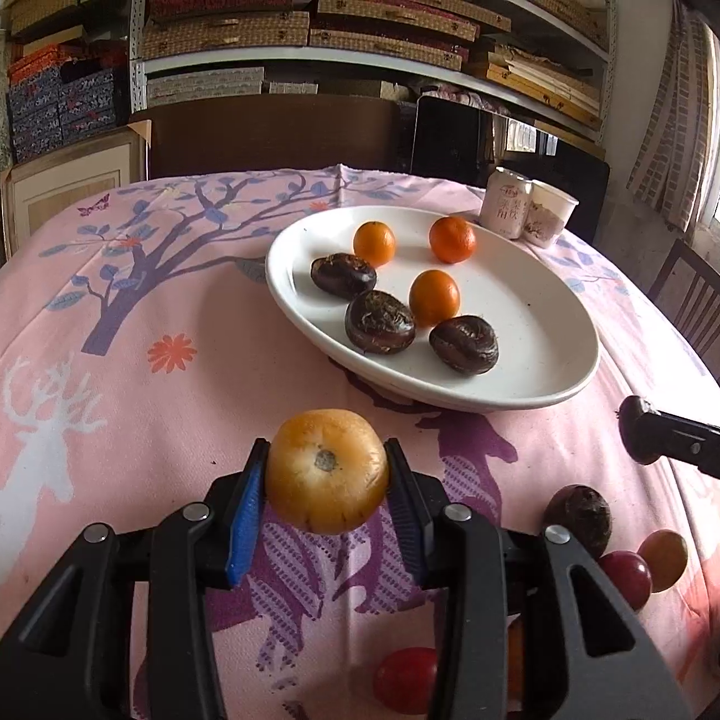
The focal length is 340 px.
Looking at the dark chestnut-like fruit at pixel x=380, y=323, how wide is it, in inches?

1.6 inches

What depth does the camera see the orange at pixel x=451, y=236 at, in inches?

10.8 inches

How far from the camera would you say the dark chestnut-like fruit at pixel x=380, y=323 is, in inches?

7.3 inches

